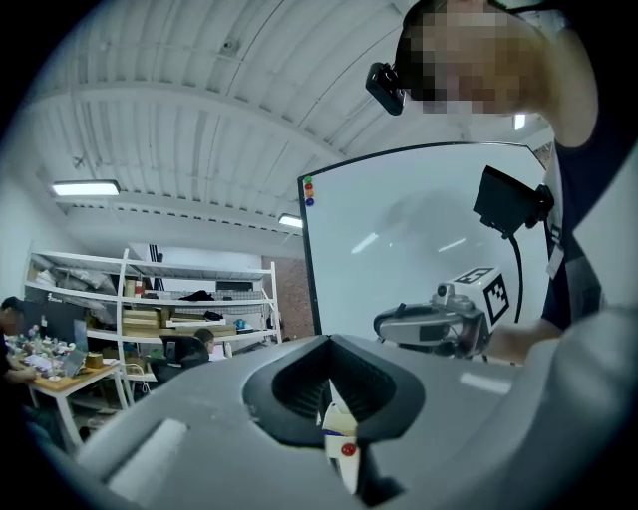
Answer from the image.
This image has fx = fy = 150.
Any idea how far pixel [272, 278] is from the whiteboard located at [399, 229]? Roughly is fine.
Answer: Approximately 186 centimeters.
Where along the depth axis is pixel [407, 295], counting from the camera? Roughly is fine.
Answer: Approximately 32 centimeters.
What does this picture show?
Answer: It shows a fisheye view from a gripper holding a small white object with a red spot, in a workshop with people, shelves and a whiteboard.
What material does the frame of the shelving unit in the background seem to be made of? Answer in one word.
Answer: Metal
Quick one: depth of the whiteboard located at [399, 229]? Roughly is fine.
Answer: Approximately 36 centimeters.
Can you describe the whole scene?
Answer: A gripper with dark jaws holds a small pale object in the foreground, while a person with a blurred face stands at the right near a second device with black-and-white square markers. Behind them are a large whiteboard and white shelves loaded with assorted items. Other people sit in the background on the left, under a white ribbed ceiling with bright lights.
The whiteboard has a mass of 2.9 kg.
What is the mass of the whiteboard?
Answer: The whiteboard has a mass of 2.9 kg.
